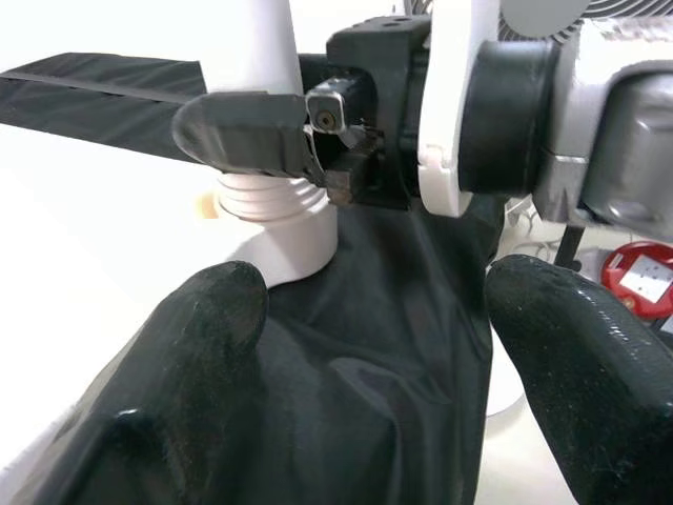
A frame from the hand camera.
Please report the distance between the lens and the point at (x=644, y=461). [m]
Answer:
0.056 meters
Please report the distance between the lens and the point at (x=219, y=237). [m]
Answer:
0.168 meters
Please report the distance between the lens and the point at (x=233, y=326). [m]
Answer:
0.081 meters
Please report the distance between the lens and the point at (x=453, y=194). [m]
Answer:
0.114 meters
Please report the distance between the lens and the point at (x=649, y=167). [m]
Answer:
0.095 meters
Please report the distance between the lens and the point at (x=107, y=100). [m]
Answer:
0.426 meters
